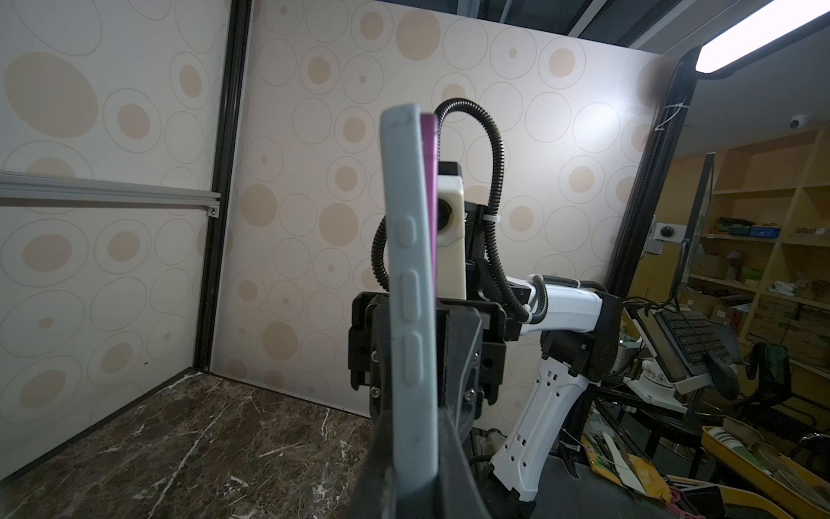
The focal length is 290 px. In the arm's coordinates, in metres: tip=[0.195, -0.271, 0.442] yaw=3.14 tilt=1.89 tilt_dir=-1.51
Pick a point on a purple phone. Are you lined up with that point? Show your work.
Purple phone: pixel (428, 117)
Spot straight below the gripper: below the picture
Error right in the picture ~ -0.013 m
Error up in the picture ~ -0.013 m, ignoring height (the point only appears above the landing spot because of the viewpoint)
Picture right, in the arm's axes = (cos(yaw), sin(yaw)) = (cos(3.14), sin(3.14)) = (-1.000, 0.002)
Picture up, in the arm's axes = (-sin(yaw), cos(yaw)) = (-0.002, -1.000)
Move = error right * picture right + error up * picture up = -0.013 * (-1.000, 0.002) + (-0.013) * (-0.002, -1.000) = (0.013, 0.013) m
Target = tip + move = (0.195, -0.271) + (0.013, 0.013) = (0.208, -0.258) m
Length of the move = sqrt(0.013**2 + 0.013**2) = 0.018 m
Lined up (within 0.02 m)? 0.018 < 0.02, so yes
